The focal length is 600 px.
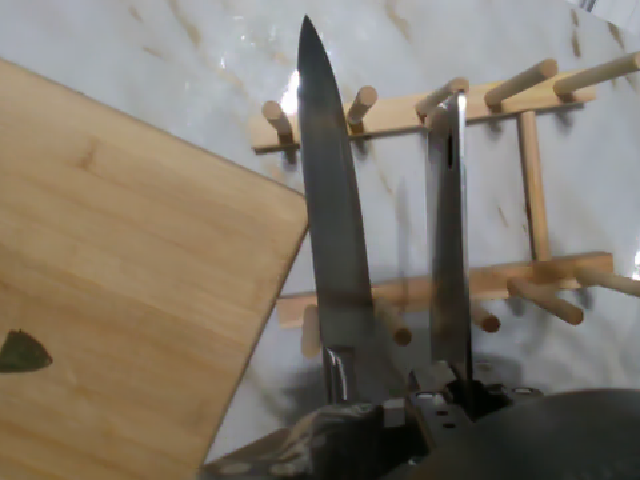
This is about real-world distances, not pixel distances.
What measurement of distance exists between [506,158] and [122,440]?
11.68 inches

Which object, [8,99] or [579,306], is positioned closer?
[8,99]

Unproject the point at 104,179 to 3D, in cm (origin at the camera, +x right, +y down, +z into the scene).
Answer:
(-12.6, -3.5, 36.2)

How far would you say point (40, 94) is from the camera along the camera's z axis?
0.357m

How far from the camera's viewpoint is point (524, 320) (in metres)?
0.391

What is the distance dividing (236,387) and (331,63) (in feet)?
0.687

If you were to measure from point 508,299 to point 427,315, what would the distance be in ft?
0.182

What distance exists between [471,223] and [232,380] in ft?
0.592

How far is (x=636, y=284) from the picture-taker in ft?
1.001

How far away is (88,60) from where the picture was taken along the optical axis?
374 millimetres

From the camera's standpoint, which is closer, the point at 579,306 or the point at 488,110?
the point at 488,110

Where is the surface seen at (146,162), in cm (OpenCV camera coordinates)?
(-10.2, -4.6, 36.1)

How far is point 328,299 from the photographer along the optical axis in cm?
34.9

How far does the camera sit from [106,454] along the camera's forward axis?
1.229ft

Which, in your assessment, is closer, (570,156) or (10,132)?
(10,132)

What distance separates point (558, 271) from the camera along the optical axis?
37.5 cm

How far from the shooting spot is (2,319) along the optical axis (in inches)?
14.48

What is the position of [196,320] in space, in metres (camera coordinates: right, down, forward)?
(-0.075, 0.049, 0.370)

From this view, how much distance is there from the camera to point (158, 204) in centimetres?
36.3

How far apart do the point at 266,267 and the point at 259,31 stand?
14.5 centimetres

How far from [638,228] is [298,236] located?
8.77 inches
